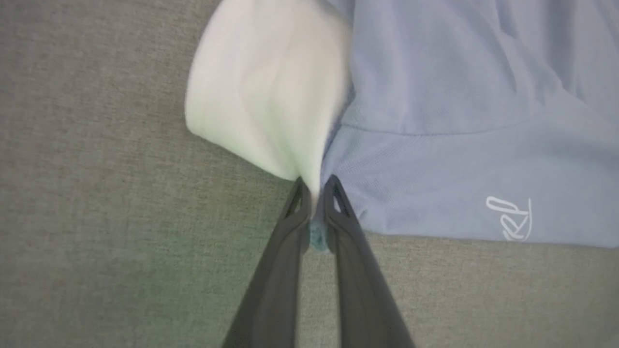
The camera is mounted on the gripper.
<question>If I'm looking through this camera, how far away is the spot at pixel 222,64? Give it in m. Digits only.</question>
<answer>0.102</answer>
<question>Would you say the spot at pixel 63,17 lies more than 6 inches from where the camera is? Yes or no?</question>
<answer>no</answer>
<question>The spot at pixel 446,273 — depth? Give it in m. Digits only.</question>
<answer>0.137</answer>
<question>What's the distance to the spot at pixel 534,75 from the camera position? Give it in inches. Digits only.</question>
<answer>5.6</answer>
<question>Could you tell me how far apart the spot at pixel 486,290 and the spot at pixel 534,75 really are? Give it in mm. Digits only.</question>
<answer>139</answer>
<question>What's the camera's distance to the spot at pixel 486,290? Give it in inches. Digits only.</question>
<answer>5.8</answer>
